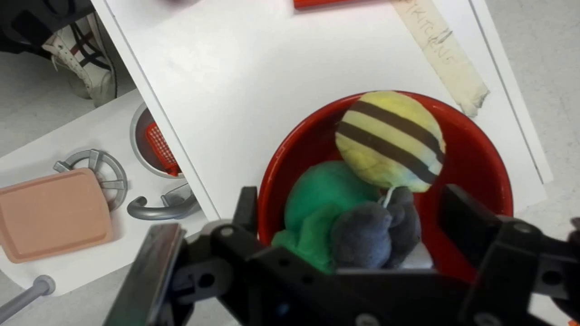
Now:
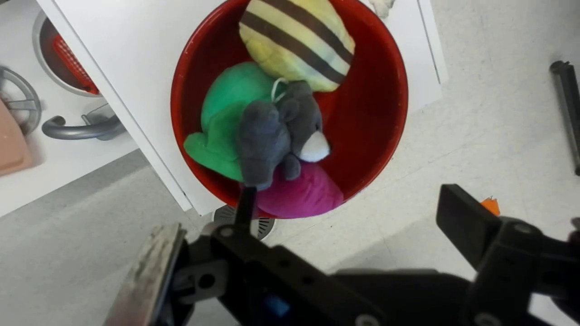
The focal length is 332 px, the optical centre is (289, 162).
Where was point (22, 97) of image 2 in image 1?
[114, 177]
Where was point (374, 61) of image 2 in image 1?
[468, 164]
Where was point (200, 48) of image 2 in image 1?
[289, 153]
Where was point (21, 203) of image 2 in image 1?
[97, 276]
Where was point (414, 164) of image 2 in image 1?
hidden
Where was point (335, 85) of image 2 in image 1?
[428, 185]
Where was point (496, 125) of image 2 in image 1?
out of view
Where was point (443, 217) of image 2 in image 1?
on the gripper
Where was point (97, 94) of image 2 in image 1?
[176, 176]
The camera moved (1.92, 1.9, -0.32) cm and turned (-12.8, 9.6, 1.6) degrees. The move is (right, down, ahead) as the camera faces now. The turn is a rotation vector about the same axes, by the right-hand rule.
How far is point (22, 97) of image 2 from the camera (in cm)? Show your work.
In image 1: (114, 177)
Lens distortion: small
Corrected for the turn = (114, 177) rotated by (12.8, -9.6, -1.6) degrees = (31, 106)
Parallax in x = 31 - 22 = 9 px, too small to triangulate
Depth ≈ 58.6 cm
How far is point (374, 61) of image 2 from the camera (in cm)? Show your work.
In image 1: (468, 164)
Lens distortion: small
Corrected for the turn = (468, 164) rotated by (12.8, -9.6, -1.6) degrees = (404, 87)
Parallax in x = 404 - 374 = 30 px
Pixels from centre = 404 - 289 = 115 px
Depth = (focal length · move right - pixels from centre · move ahead) / parallax = (332 · 1.92 - 115 · (-0.32)) / 30 = (637.44 - (-36.8)) / 30 = 674.24 / 30 = 22.5 cm
